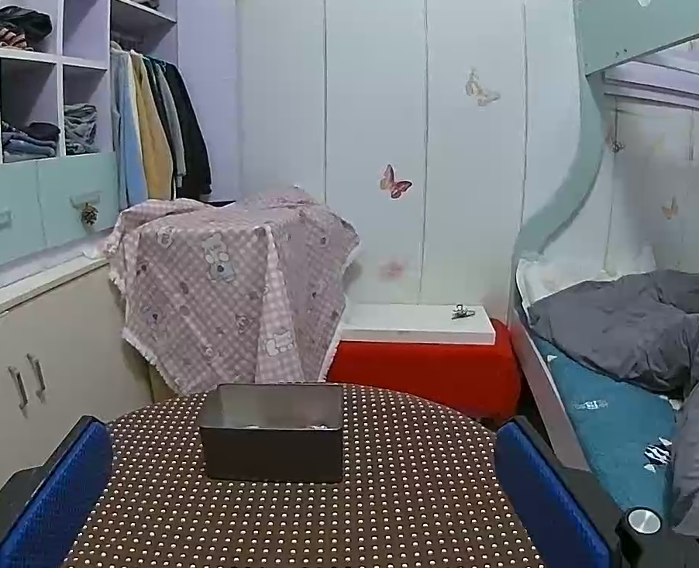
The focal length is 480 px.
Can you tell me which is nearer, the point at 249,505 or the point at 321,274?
the point at 249,505

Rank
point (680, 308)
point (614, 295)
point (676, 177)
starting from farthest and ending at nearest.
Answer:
point (676, 177) → point (614, 295) → point (680, 308)

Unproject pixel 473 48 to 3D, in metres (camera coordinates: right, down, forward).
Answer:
(0.494, -0.897, 1.642)

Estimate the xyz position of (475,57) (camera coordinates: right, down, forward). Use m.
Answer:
(0.498, -0.860, 1.652)

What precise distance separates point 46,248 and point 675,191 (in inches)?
89.03

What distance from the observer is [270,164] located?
6.097 ft

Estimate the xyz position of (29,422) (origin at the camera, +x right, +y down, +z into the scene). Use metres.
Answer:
(-0.708, 0.314, 0.868)

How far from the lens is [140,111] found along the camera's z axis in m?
1.36

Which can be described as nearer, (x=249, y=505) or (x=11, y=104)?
(x=249, y=505)

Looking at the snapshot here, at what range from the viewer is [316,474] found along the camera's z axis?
0.45 metres

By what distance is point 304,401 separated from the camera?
49.1 centimetres

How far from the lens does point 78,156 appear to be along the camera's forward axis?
3.767 feet

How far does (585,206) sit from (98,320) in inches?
69.51

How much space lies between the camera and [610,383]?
45.74 inches

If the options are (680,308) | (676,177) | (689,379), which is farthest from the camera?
(676,177)

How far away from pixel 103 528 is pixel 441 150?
5.561ft

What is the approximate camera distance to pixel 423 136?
1.77 m

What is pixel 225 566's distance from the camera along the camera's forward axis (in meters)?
0.34

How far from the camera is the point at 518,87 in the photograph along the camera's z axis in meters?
1.66

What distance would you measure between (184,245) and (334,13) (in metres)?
1.12

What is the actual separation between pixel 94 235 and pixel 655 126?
2.10 m

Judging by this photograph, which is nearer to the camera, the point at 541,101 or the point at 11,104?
the point at 11,104

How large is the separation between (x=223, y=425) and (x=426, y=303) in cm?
157.1
